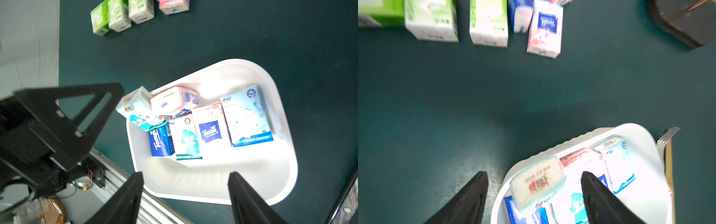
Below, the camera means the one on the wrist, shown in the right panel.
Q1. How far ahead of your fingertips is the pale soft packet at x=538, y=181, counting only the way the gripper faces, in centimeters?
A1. 1.9 cm

